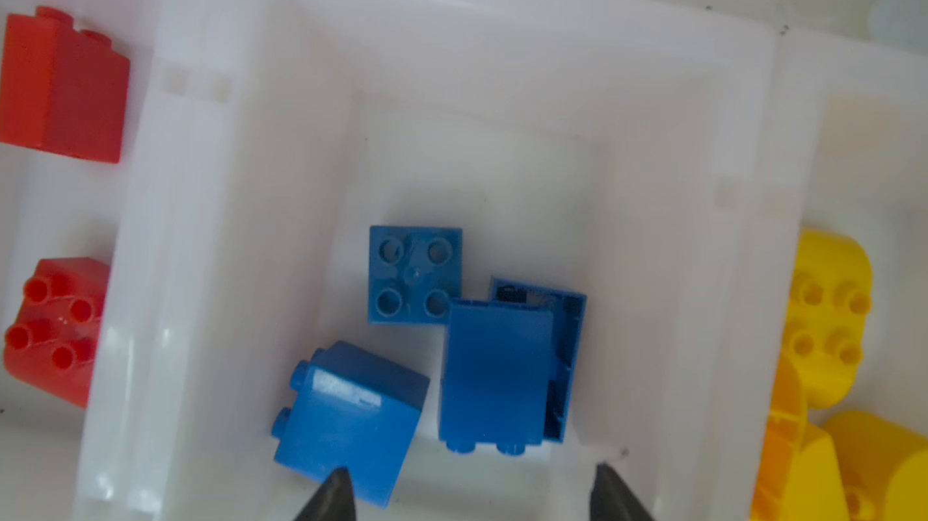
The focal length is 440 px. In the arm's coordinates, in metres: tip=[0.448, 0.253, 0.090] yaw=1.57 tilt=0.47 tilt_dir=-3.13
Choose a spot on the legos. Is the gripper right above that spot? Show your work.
Legos: at (495, 369)
Going straight down, the gripper lands at: (477, 403)
Gap right in the image ≈ 0.006 m
Gap up in the image ≈ 0.010 m
Image right, in the arm's axes = (cos(yaw), sin(yaw)) = (cos(1.57), sin(1.57)) = (0.001, 1.000)
Image up, in the arm's axes = (-sin(yaw), cos(yaw)) = (-1.000, 0.001)
Move = gap right * image right + gap up * image up = 0.006 * (0.001, 1.000) + 0.010 * (-1.000, 0.001) = (-0.010, 0.006) m
Target = tip + move = (0.448, 0.253) + (-0.010, 0.006) = (0.438, 0.259) m
Distance to move = sqrt((-0.010)^2 + 0.006^2) = 0.012 m
Lined up (within 0.02 m)? 0.012 < 0.02, so yes
